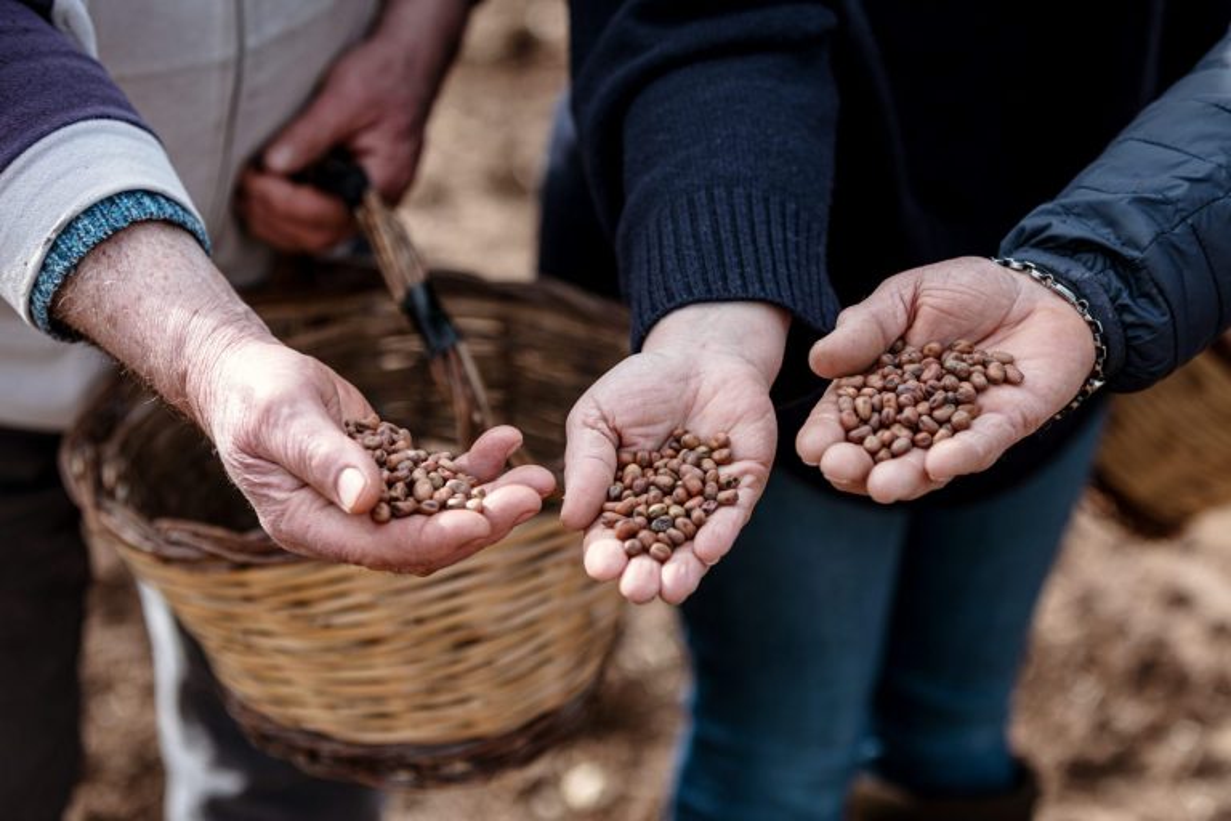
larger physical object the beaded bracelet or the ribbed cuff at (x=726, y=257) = the ribbed cuff
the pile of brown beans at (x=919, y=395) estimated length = 9.1 centimeters
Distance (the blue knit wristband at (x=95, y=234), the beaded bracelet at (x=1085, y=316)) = 49.1 centimeters
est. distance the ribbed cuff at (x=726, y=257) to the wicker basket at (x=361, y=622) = 29.2 centimeters
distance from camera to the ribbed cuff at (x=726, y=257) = 109.0 centimeters
